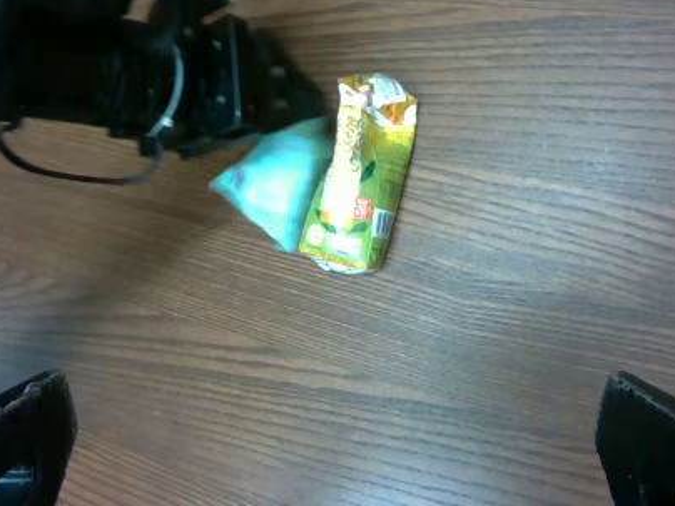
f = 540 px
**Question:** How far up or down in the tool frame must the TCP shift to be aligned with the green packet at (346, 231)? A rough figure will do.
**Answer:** Go 4 in down.

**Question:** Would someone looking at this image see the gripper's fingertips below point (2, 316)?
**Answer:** Yes.

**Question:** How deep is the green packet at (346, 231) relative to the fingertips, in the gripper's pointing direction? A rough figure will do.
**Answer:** Estimated 10 in.

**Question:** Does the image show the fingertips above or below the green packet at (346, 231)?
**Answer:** The fingertips appear below the green packet at (346, 231) in the image.

